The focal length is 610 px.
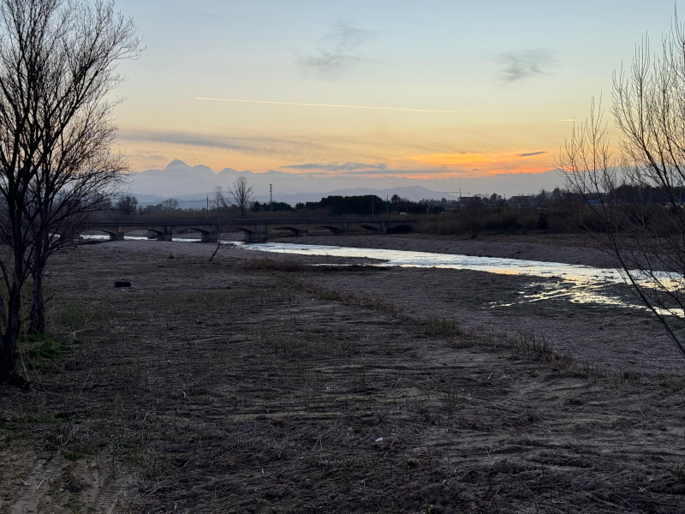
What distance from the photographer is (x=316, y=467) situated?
20.3 ft

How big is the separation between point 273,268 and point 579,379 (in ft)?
95.9

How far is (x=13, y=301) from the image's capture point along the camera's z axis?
28.4 feet

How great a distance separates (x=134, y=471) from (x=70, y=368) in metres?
4.86

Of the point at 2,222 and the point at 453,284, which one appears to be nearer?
the point at 2,222

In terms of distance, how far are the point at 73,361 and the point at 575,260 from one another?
1510 inches

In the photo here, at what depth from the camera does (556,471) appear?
5.77m

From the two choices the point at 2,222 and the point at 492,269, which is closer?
the point at 2,222

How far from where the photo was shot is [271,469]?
6199 millimetres

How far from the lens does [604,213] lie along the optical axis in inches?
257

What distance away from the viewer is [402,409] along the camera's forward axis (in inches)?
314

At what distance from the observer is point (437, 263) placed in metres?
46.6

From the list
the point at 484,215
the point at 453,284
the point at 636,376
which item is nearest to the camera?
the point at 636,376

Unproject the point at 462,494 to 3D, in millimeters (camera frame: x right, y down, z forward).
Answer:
(1069, 2112, 5383)

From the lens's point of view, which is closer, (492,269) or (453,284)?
(453,284)

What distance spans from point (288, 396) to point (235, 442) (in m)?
1.91

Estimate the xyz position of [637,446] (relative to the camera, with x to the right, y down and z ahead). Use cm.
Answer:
(317, 204, 650)

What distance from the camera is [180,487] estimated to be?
5.78 metres

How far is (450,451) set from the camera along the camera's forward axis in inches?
252

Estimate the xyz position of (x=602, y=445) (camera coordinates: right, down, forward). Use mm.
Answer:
(2800, 2034, 6523)

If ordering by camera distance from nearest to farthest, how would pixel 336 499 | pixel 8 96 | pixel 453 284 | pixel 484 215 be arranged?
pixel 336 499 < pixel 8 96 < pixel 453 284 < pixel 484 215

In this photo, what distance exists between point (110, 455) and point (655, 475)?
5.46 metres

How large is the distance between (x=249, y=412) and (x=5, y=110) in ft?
17.4
